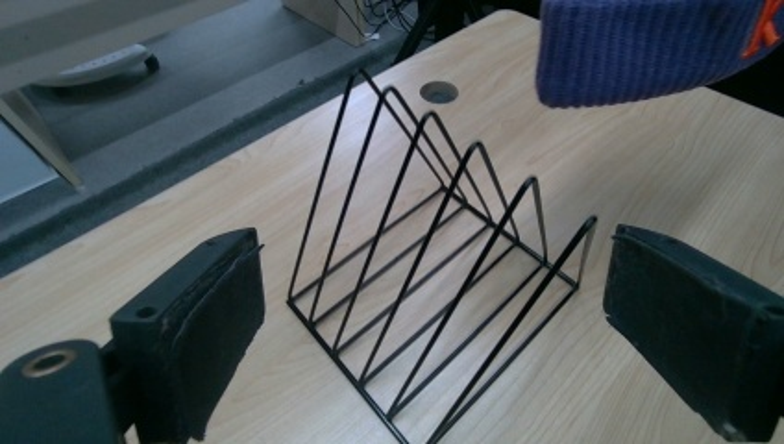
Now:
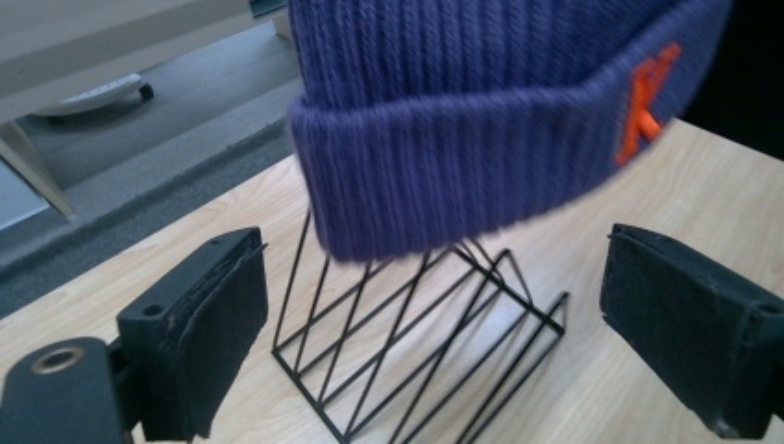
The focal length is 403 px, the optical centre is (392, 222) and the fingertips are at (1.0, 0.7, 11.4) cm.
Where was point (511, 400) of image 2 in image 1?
[524, 350]
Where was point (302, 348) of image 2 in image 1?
[317, 299]
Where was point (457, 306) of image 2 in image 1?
[470, 262]
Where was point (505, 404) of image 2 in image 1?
[518, 354]
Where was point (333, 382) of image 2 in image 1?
[348, 330]
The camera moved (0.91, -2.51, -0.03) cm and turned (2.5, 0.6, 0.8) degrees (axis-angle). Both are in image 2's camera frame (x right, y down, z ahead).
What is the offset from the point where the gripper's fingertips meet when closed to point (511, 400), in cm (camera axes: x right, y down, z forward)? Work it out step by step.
Match in image 1: (524, 350)
Lens distortion: small
Corrected for the turn = (524, 350) rotated by (-2.5, -0.6, -0.8) degrees = (523, 367)
Parallax in y = 367 - 400 = -33 px
Pixels from centre = 367 - 222 = 145 px
Depth = (focal length * move down - pixels from centre * move ahead) / parallax = (403 * (-2.51) - 145 * (-0.03)) / (-33) = (-1011.53 - (-4.35)) / (-33) = -1007.18 / (-33) = 30.5 cm
Right of the camera = (x - centre x) * depth / focal length = (511 - 392) * 30.5 / 403 = 9.0 cm
Down from the camera = (y - centre y) * depth / focal length = (400 - 222) * 30.5 / 403 = 13.5 cm
Offset = (right, down, depth) - fingertips = (9.0, 13.5, 30.5) - (1.0, 0.7, 11.4) = (8.0, 12.8, 19.1) cm
Would the fingertips close on that exact spot? no
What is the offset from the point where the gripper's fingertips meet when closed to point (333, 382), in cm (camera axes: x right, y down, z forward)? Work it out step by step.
Match in image 1: (348, 330)
Lens distortion: small
Corrected for the turn = (348, 330) rotated by (-2.5, -0.6, -0.8) degrees = (345, 350)
Parallax in y = 350 - 382 = -32 px
Pixels from centre = 350 - 222 = 128 px
Depth = (focal length * move down - pixels from centre * move ahead) / parallax = (403 * (-2.51) - 128 * (-0.03)) / (-32) = (-1011.53 - (-3.84)) / (-32) = -1007.69 / (-32) = 31.5 cm
Right of the camera = (x - centre x) * depth / focal length = (333 - 392) * 31.5 / 403 = -4.6 cm
Down from the camera = (y - centre y) * depth / focal length = (382 - 222) * 31.5 / 403 = 12.5 cm
Offset = (right, down, depth) - fingertips = (-4.6, 12.5, 31.5) - (1.0, 0.7, 11.4) = (-5.6, 11.8, 20.1) cm
Would the fingertips close on that exact spot? no
